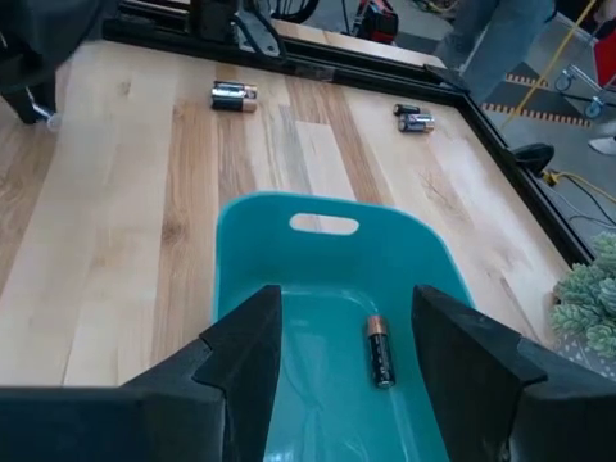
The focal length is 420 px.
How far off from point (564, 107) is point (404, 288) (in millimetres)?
3772

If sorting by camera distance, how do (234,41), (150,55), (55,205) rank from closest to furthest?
(55,205) → (150,55) → (234,41)

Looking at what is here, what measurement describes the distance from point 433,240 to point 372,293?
6.5cm

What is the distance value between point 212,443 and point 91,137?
36.6cm

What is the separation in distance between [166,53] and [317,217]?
327mm

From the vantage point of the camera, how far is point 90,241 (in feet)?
0.945

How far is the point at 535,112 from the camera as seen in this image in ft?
10.134

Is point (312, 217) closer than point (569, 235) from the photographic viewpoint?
Yes

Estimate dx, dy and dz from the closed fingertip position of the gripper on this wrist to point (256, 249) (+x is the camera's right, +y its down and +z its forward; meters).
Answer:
(-0.044, -0.007, 0.164)

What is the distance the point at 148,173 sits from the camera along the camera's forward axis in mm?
349

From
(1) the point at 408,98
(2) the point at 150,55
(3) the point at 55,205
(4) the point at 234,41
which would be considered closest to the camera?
(3) the point at 55,205

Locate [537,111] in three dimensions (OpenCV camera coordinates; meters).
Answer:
(1.719, -0.900, 3.116)

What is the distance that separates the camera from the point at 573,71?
3.496m

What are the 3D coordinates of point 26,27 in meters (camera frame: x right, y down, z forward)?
(-0.171, -0.124, 0.250)

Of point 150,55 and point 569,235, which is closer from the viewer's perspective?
point 569,235

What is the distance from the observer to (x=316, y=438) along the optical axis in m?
0.239

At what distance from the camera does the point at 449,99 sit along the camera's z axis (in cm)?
61.8

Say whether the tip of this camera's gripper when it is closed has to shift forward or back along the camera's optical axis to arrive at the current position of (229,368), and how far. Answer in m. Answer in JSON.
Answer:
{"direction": "back", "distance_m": 0.045}

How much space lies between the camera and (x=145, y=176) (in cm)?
34.6

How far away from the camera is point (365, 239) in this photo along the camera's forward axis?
288 millimetres

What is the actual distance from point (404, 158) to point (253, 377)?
1.450 feet

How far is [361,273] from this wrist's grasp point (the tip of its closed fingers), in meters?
0.199

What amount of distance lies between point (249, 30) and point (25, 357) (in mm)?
448

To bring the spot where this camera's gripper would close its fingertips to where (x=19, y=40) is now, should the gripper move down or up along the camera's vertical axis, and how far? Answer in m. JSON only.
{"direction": "up", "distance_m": 0.144}

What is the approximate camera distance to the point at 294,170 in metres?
0.410

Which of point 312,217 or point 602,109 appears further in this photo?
point 602,109

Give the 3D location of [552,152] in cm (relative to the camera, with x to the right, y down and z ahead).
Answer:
(31.3, -10.1, 53.1)
